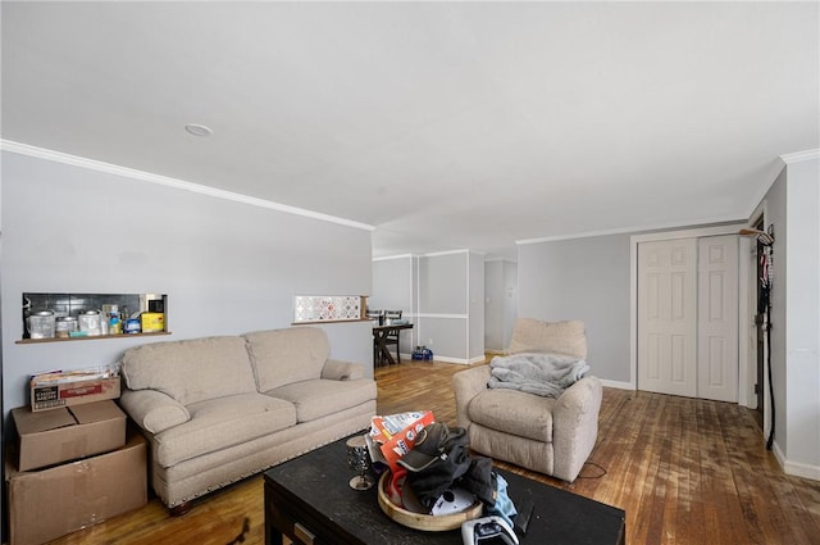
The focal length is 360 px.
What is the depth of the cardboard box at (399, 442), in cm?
151.1
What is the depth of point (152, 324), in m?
2.879
